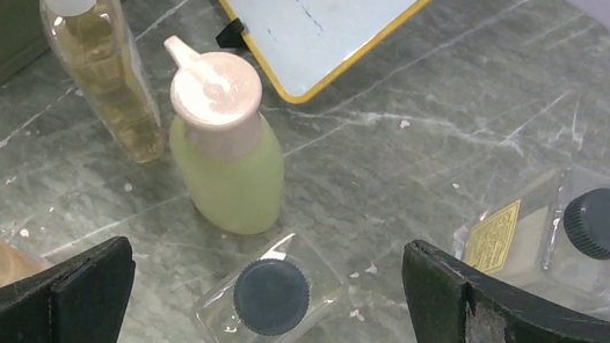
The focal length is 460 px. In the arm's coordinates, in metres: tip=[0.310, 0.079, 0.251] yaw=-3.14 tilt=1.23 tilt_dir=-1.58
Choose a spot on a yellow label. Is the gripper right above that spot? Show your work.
Yellow label: pixel (491, 236)
Where the gripper would land: (272, 276)
Offset right in the picture ≈ 0.153 m
Offset up in the picture ≈ 0.045 m
Picture right, in the arm's axes = (cos(yaw), sin(yaw)) = (cos(-3.14), sin(-3.14)) = (-1.000, -0.002)
Picture up, in the arm's axes = (-sin(yaw), cos(yaw)) = (0.002, -1.000)
Move = offset right · picture right + offset up · picture up = 0.153 · (-1.000, -0.002) + 0.045 · (0.002, -1.000) = (-0.153, -0.045) m
Target = tip + move = (0.310, 0.079) + (-0.153, -0.045) = (0.157, 0.034) m
Distance to move = √((-0.153)² + (-0.045)²) = 0.159 m
Lined up (within 0.02 m)? 0.159 ≥ 0.02, so no
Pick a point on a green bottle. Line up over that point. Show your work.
Green bottle: pixel (225, 148)
Where the gripper would land: (272, 276)
Offset right in the picture ≈ -0.028 m
Offset up in the picture ≈ 0.075 m
Picture right, in the arm's axes = (cos(yaw), sin(yaw)) = (cos(-3.14), sin(-3.14)) = (-1.000, -0.002)
Picture up, in the arm's axes = (-sin(yaw), cos(yaw)) = (0.002, -1.000)
Move = offset right · picture right + offset up · picture up = -0.028 · (-1.000, -0.002) + 0.075 · (0.002, -1.000) = (0.028, -0.075) m
Target = tip + move = (0.310, 0.079) + (0.028, -0.075) = (0.338, 0.004) m
Distance to move = √(0.028² + (-0.075)²) = 0.080 m
Already lined up (within 0.02 m)? 0.080 ≥ 0.02, so no
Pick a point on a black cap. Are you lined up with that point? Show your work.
Black cap: pixel (604, 221)
Where the gripper would land: (272, 276)
Offset right in the picture ≈ 0.168 m
Offset up in the picture ≈ 0.031 m
Picture right, in the arm's axes = (cos(yaw), sin(yaw)) = (cos(-3.14), sin(-3.14)) = (-1.000, -0.002)
Picture up, in the arm's axes = (-sin(yaw), cos(yaw)) = (0.002, -1.000)
Move = offset right · picture right + offset up · picture up = 0.168 · (-1.000, -0.002) + 0.031 · (0.002, -1.000) = (-0.168, -0.031) m
Target = tip + move = (0.310, 0.079) + (-0.168, -0.031) = (0.142, 0.048) m
Distance to move = √((-0.168)² + (-0.031)²) = 0.171 m
Lined up (within 0.02 m)? 0.171 ≥ 0.02, so no
